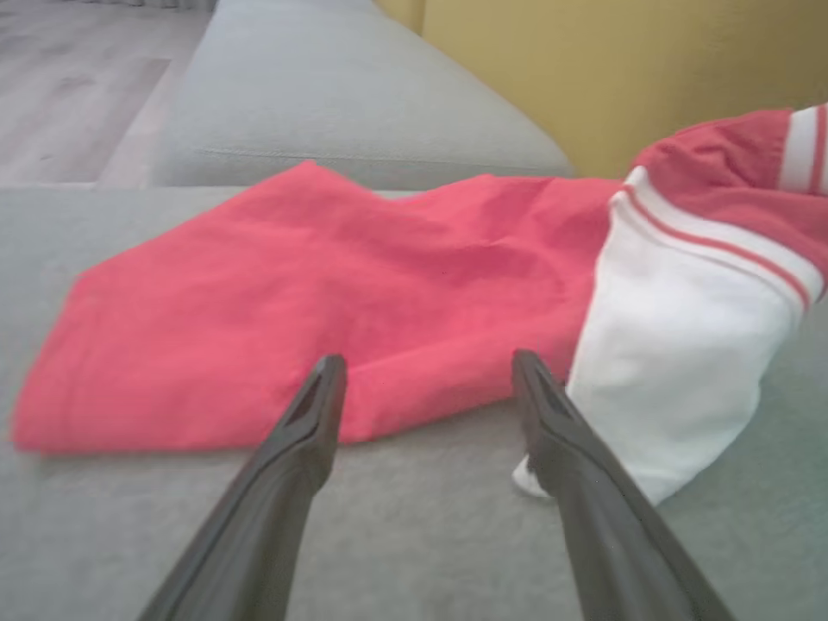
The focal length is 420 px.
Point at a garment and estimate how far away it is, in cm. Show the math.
Position in the image: (758, 199)
Edge pixels: (614, 194), (788, 336)
Apparent size = √((788 - 614)² + (336 - 194)²) = 225 px
Real size ≈ 7.8 cm
Depth = focal length × real size / apparent size = 420 × 7.8 / 225 = 14.6 cm
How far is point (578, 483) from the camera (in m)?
0.071
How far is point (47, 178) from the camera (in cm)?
95.2
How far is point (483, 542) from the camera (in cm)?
14.3
